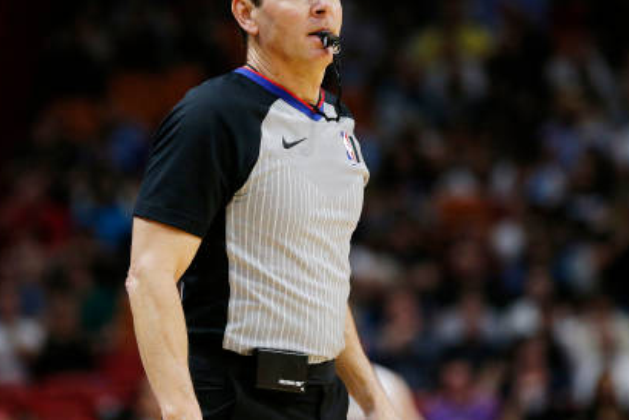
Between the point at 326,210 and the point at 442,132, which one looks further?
the point at 442,132

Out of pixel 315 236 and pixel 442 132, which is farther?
pixel 442 132

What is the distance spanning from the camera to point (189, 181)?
589 centimetres

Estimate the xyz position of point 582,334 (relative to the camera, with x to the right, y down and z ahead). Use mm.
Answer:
(2110, 986, 21776)

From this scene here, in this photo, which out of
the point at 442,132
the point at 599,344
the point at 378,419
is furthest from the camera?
the point at 442,132

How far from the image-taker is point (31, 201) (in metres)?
27.8

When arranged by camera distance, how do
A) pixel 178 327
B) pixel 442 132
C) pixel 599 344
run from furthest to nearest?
pixel 442 132 → pixel 599 344 → pixel 178 327

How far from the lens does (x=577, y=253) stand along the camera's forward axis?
2362 centimetres

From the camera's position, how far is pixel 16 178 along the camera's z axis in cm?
2897

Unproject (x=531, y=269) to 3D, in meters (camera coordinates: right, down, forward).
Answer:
(1.84, 0.50, 23.40)

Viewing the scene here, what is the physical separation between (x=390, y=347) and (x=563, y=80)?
6.33 metres

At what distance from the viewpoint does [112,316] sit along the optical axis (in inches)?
1002

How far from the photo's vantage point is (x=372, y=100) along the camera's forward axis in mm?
29756

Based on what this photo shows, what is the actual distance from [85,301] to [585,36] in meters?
6.74

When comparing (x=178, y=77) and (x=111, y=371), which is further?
(x=178, y=77)

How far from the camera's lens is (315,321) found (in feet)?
20.4

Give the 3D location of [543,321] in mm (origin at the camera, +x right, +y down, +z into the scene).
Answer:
(1818, 882, 21900)

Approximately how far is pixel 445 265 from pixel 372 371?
17.4 meters

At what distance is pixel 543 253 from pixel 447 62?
6188 mm

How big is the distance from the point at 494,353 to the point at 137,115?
31.1ft

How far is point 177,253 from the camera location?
19.2ft

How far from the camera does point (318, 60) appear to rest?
251 inches

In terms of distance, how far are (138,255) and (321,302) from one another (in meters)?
0.57
